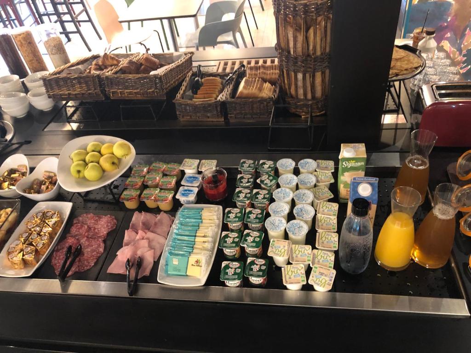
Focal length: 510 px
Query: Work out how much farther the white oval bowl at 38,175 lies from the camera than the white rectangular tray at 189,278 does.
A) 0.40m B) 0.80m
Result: A
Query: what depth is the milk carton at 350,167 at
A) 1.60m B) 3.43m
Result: A
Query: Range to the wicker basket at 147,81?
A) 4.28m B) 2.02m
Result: B
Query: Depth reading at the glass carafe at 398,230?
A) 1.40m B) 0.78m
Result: A
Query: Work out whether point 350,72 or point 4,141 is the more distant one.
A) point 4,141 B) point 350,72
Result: A
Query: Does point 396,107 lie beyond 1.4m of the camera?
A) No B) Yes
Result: B
